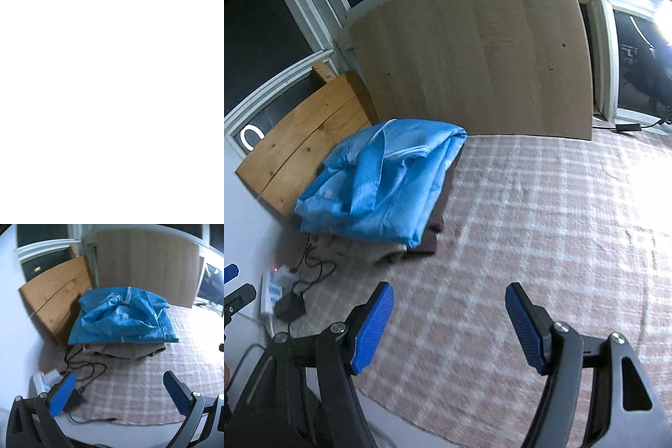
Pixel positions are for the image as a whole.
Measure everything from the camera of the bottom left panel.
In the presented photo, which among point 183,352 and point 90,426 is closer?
point 90,426

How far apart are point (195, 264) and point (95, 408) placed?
2.246 feet

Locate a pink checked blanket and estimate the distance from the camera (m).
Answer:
(147, 379), 0.252 m

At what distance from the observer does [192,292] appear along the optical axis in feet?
1.294

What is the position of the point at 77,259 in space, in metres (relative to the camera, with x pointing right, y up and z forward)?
(-0.152, 0.327, 0.349)

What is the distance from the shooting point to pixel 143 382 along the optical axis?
248mm

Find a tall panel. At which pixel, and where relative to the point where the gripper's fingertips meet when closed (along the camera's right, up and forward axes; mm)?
(147, 267), offset (138, 340, 242)

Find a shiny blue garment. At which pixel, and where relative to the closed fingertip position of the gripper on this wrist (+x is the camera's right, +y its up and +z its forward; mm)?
(121, 320), offset (12, 75, 112)

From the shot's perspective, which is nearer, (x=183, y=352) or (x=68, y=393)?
(x=68, y=393)

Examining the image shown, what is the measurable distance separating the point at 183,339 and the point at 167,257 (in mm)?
356

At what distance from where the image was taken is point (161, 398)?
209mm

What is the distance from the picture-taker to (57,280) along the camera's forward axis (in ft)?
0.903

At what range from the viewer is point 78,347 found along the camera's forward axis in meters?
0.345

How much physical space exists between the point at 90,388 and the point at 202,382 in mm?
332

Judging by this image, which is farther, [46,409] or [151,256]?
[151,256]

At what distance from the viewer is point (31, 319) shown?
23.0 cm

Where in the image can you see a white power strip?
[44,379]

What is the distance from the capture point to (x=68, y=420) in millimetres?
188

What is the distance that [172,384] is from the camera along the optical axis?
3.02 inches

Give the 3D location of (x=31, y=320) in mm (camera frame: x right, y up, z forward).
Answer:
(-227, 46, 231)

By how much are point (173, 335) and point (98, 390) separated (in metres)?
0.237
